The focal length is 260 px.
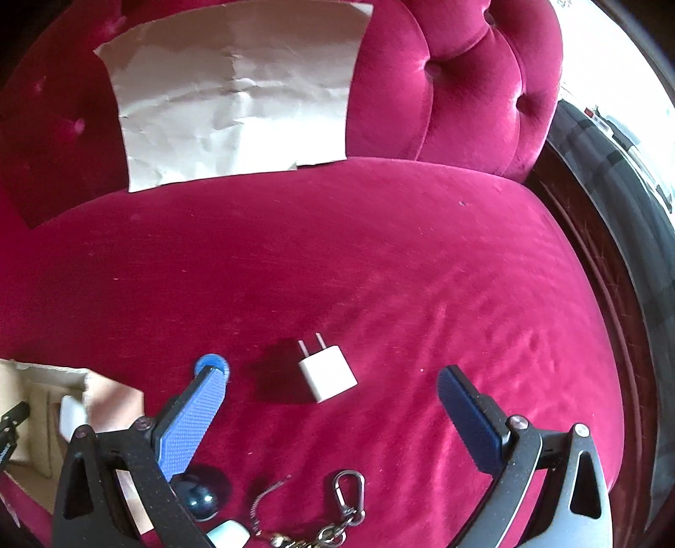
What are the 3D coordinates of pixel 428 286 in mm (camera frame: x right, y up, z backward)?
(86, 4, -222)

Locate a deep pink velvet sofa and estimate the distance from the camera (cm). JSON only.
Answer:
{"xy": [379, 261], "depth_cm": 23.0}

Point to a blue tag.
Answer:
[211,365]

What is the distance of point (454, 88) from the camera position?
0.256 meters

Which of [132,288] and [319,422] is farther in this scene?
[132,288]

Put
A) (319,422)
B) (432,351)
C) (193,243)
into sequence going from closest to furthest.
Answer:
(319,422) < (432,351) < (193,243)

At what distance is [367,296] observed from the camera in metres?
0.213

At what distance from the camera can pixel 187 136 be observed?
0.825ft

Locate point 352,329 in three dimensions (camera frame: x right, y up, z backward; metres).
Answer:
(0.015, -0.029, -0.199)

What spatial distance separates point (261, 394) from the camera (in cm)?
17.1

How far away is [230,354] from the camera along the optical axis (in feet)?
0.599

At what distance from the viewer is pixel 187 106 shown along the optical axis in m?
0.223

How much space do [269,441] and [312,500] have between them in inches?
2.13

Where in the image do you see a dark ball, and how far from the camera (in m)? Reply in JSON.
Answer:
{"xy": [202, 493], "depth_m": 0.105}

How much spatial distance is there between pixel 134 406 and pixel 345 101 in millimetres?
385

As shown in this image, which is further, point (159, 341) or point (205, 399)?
point (159, 341)

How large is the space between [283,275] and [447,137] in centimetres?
32.2

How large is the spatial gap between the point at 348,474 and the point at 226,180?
1.062 feet

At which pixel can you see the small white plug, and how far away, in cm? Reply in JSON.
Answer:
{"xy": [327, 373], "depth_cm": 16.0}

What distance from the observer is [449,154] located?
13.26 inches

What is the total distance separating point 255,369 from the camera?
0.180 m
